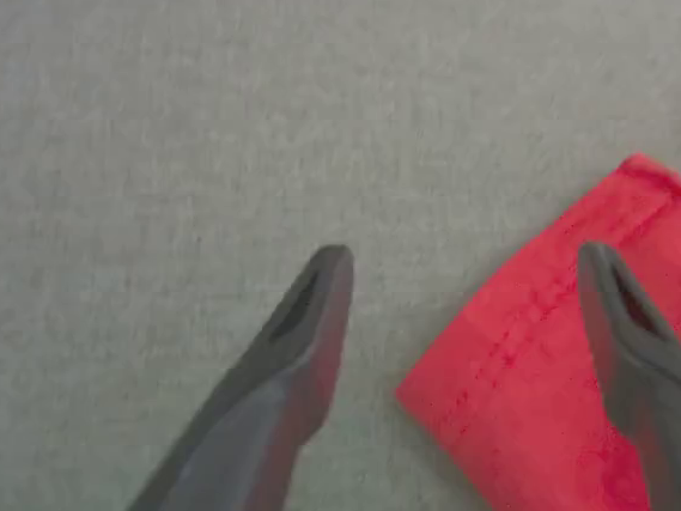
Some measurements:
I want to know how far pixel (x=77, y=103) is from the camera.
(1) 109 millimetres (2) 71 millimetres (3) 167 millimetres
Answer: (3)
I'm checking: the red hem at pixel (x=517, y=353) further than 70 millimetres from the camera?
(1) No (2) Yes
Answer: (2)
Where along the depth axis is pixel (x=134, y=224), counting from the camera?
(1) 243 millimetres (2) 154 millimetres
Answer: (2)
Tell me the distance from the viewpoint to pixel (x=420, y=311).
(1) 93 millimetres (2) 148 millimetres
Answer: (2)
For pixel (x=60, y=400) and pixel (x=244, y=384), whose distance to the camera is larger?
(1) pixel (x=244, y=384) (2) pixel (x=60, y=400)
Answer: (2)
Range to pixel (x=104, y=196)?
(1) 103 millimetres (2) 238 millimetres (3) 156 millimetres (4) 361 millimetres
Answer: (3)
Depth estimate for pixel (x=615, y=322), please.
(1) 162 millimetres (2) 325 millimetres (3) 81 millimetres
Answer: (3)
